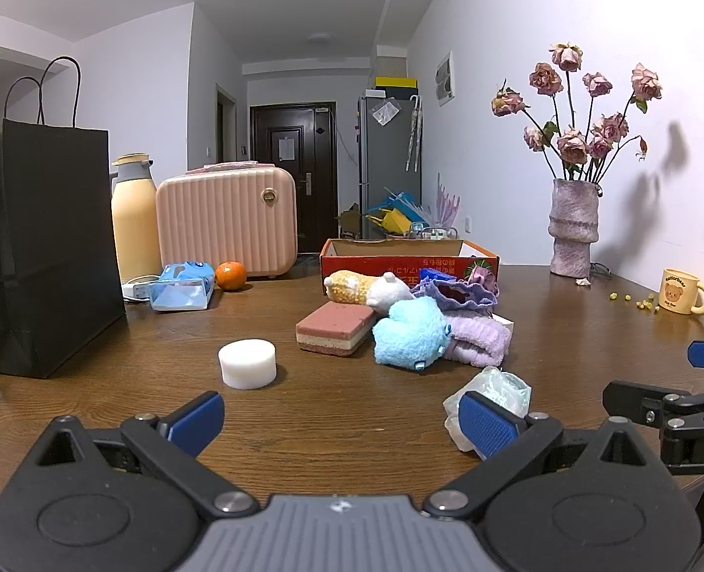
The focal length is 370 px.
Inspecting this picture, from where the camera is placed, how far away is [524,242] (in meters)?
1.474

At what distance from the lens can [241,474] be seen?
0.771 feet

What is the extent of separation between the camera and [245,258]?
2.503 feet

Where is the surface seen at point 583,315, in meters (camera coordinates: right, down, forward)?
(0.401, 0.046, 0.547)

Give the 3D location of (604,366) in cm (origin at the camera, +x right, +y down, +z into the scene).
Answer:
(31.4, 9.5, 37.1)

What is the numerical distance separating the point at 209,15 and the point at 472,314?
12.132 feet

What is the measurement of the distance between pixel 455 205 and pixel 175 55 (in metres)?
2.592

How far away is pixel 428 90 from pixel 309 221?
2773 millimetres

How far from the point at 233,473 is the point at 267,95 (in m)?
5.267

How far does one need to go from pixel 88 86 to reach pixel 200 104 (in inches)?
45.22

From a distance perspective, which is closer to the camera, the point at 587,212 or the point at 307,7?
the point at 587,212

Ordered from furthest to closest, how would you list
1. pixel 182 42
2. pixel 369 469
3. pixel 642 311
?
pixel 182 42, pixel 642 311, pixel 369 469

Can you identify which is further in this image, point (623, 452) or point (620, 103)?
point (620, 103)

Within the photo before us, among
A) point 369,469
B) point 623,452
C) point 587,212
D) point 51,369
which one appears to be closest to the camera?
point 623,452

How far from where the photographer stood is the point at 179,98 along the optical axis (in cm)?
251.7

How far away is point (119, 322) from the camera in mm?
532

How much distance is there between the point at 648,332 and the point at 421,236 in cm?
192.5

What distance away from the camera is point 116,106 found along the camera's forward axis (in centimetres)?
245.3

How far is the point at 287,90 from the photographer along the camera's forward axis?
4.569m

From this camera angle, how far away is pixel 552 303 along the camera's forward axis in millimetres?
612

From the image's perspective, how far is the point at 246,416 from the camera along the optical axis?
0.308 meters

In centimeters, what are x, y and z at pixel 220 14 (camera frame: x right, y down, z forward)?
(-121.4, -260.7, 264.0)
